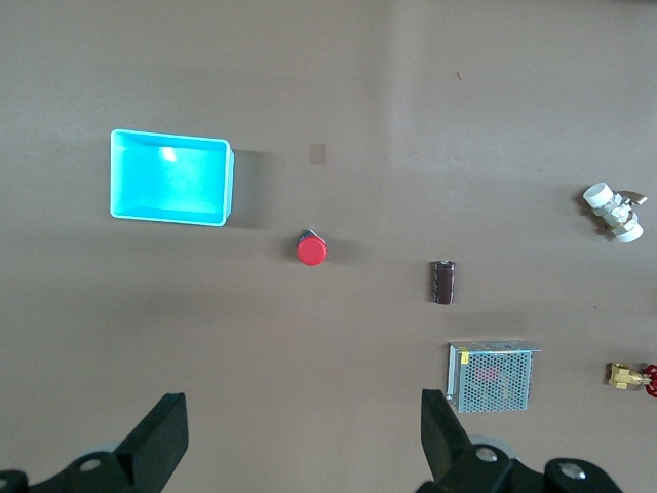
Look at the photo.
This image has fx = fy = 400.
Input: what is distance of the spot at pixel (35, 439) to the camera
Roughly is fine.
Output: Around 61 centimeters.
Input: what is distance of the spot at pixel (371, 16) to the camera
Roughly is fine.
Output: Around 54 centimeters.
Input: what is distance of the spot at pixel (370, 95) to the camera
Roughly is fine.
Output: Around 56 centimeters.
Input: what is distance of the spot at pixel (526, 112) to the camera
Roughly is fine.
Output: Around 58 centimeters.
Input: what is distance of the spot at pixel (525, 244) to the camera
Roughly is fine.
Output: Around 61 centimeters.
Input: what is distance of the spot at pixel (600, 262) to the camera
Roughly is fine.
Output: Around 62 centimeters.
